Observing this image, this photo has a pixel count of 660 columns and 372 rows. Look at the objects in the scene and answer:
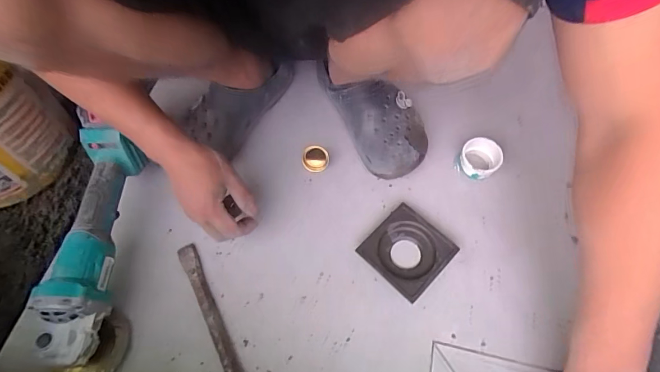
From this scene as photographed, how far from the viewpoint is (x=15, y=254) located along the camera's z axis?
0.548 metres

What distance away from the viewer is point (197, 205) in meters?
0.442

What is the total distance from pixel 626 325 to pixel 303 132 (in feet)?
1.561

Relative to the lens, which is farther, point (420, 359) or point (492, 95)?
point (492, 95)

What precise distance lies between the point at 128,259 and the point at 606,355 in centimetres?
56.9

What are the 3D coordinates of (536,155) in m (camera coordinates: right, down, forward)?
(0.314, -0.046, 0.564)

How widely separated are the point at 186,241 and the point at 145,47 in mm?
303

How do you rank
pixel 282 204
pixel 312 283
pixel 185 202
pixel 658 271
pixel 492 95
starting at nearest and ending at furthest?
pixel 658 271 < pixel 185 202 < pixel 312 283 < pixel 282 204 < pixel 492 95

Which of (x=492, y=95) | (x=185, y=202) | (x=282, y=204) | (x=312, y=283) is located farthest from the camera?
(x=492, y=95)

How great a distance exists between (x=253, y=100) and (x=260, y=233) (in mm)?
219

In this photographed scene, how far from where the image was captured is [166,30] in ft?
1.067

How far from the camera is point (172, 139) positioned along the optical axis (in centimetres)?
43.1

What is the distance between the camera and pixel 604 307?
0.331 m

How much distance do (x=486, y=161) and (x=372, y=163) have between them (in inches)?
6.83

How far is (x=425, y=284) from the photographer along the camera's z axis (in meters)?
0.473

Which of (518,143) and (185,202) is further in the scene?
(518,143)

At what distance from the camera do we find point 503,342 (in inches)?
17.68

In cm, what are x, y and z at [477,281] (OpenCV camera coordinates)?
(19.4, 12.6, 48.8)

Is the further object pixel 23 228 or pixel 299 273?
pixel 23 228

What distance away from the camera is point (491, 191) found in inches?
21.71

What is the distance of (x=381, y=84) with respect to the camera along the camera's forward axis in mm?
559

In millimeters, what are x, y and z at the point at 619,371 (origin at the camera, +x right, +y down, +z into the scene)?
(254, 162, 325)

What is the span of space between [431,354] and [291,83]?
18.84 inches
